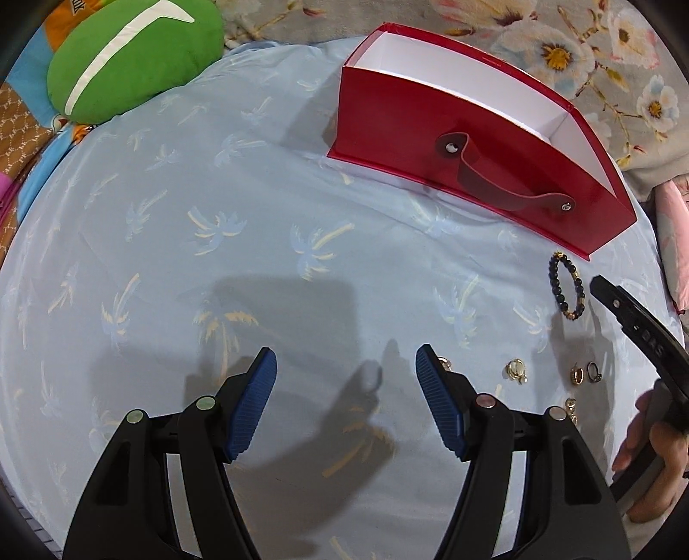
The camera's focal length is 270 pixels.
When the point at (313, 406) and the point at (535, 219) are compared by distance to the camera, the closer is the point at (313, 406).
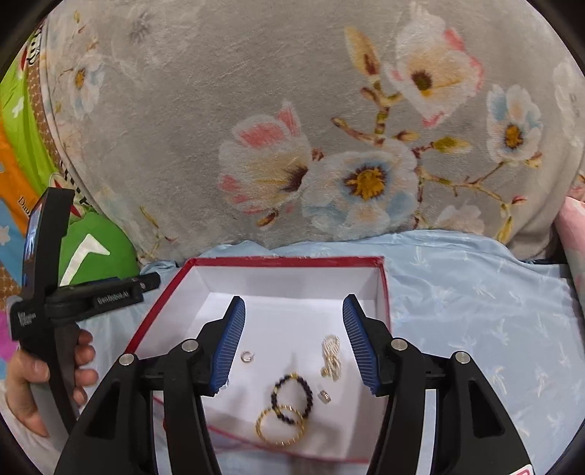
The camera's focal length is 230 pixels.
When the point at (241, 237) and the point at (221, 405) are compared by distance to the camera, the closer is the point at (221, 405).
